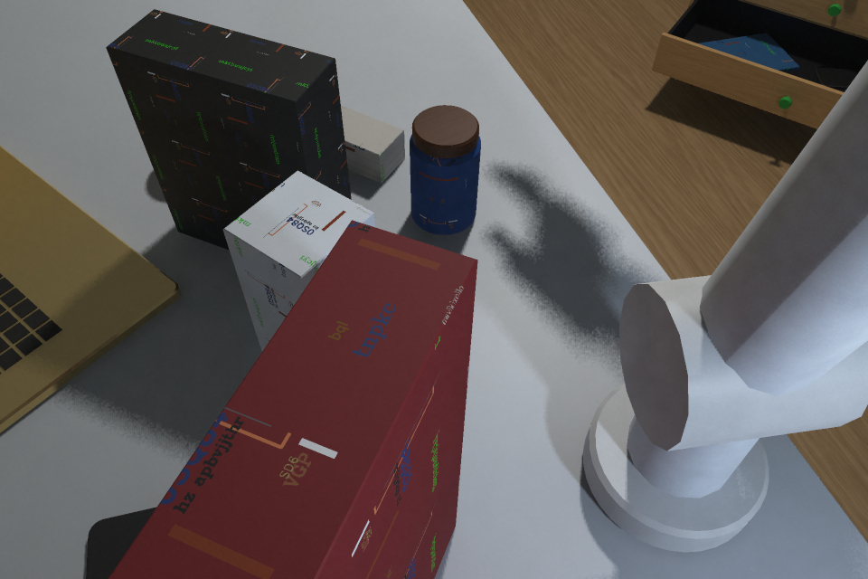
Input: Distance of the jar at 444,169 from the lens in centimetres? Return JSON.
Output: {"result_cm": 64.1}
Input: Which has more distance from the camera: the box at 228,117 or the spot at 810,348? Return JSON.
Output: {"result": "box at 228,117"}
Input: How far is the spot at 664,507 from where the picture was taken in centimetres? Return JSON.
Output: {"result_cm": 50.7}
